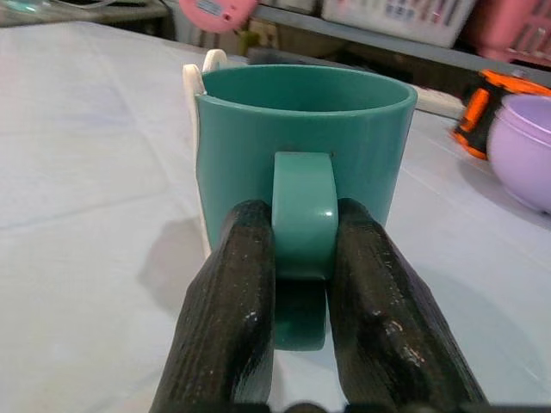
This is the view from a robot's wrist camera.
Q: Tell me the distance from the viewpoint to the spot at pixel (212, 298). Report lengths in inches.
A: About 2.4 in
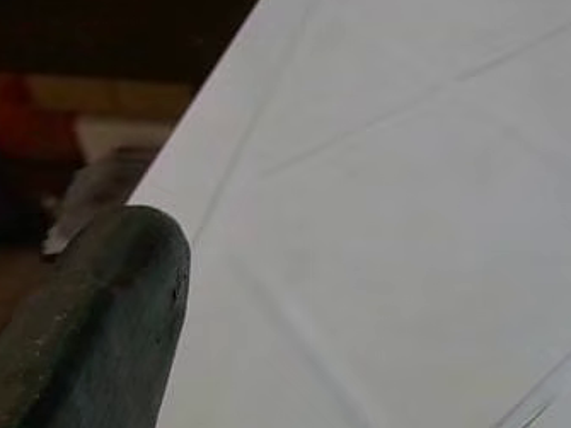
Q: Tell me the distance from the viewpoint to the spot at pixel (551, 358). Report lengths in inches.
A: About 6.4 in
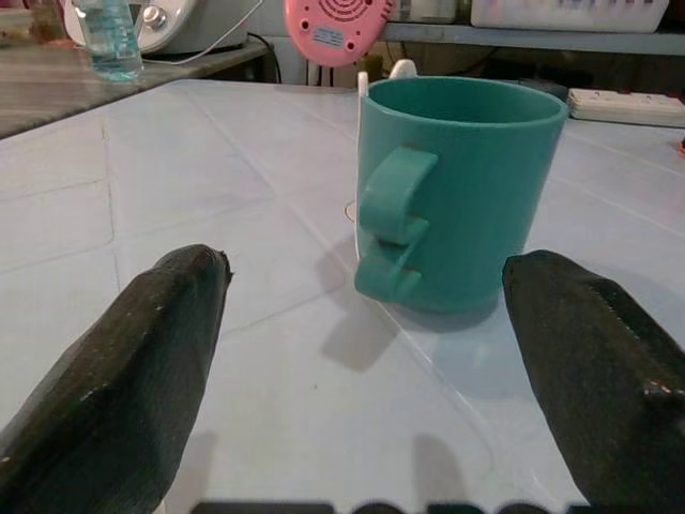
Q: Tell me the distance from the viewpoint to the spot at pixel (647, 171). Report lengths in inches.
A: About 14.4 in
